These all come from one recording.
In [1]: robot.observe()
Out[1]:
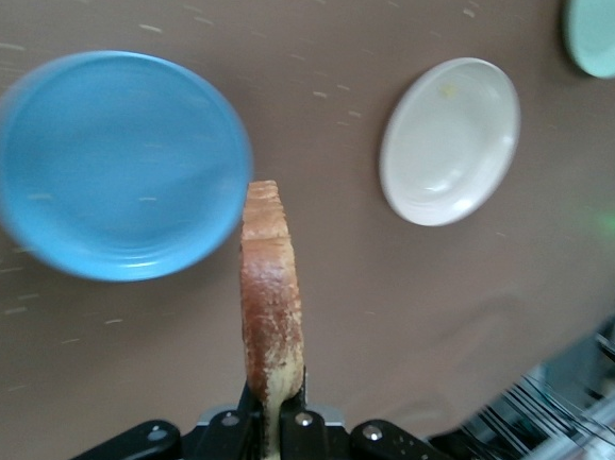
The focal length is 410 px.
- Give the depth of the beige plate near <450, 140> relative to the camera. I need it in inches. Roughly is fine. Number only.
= 19
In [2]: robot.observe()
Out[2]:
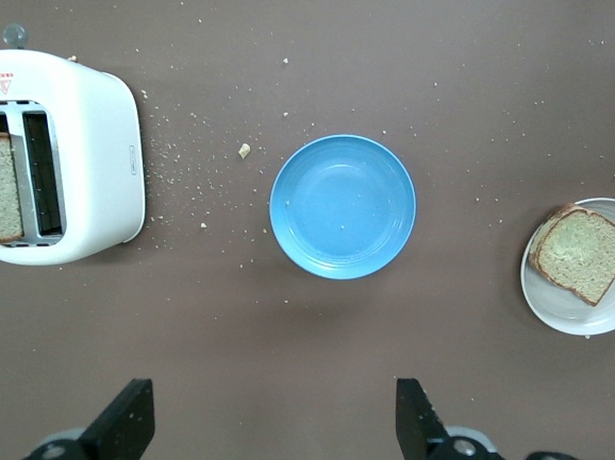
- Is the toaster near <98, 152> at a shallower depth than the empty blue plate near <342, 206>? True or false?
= true
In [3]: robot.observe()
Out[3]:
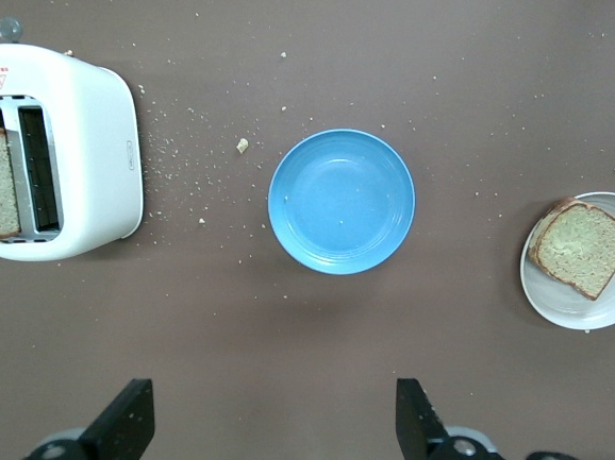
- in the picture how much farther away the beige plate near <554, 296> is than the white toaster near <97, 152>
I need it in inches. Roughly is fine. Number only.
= 6
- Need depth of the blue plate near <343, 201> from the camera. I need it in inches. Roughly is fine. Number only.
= 23
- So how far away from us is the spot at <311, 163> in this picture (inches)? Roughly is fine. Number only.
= 22
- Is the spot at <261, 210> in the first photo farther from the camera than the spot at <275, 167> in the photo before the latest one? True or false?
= false
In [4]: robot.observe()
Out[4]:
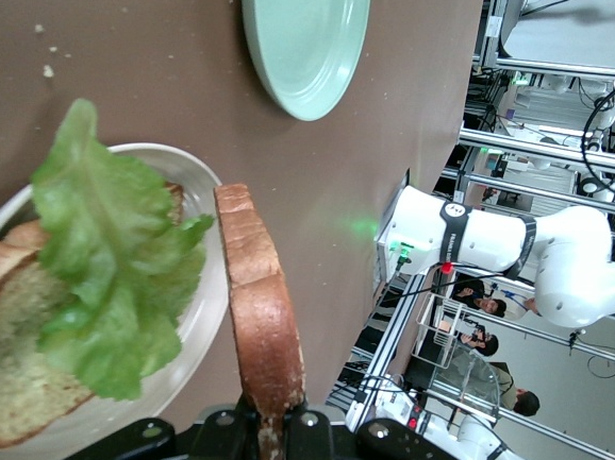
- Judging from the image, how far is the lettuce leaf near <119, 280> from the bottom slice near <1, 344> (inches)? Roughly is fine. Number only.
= 2
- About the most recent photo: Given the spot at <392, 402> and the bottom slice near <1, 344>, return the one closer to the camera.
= bottom slice near <1, 344>
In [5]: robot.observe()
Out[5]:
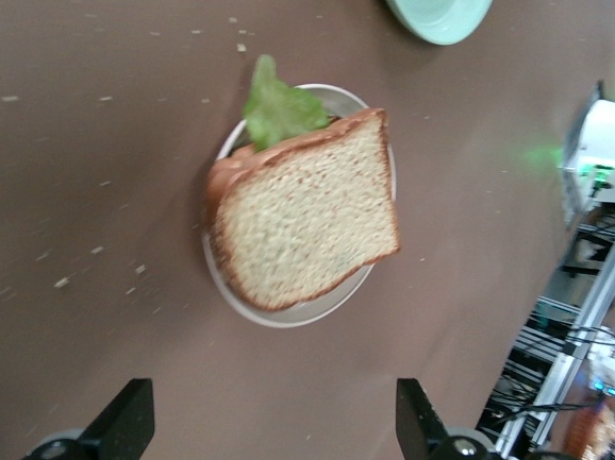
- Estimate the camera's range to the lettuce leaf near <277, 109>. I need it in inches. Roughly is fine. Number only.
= 12
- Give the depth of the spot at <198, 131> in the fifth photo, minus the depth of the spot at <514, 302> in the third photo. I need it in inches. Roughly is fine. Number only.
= -13
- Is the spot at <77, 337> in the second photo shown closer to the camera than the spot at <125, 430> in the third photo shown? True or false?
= false
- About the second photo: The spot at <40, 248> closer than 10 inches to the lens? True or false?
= false
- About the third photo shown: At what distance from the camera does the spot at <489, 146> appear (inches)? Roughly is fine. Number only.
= 22
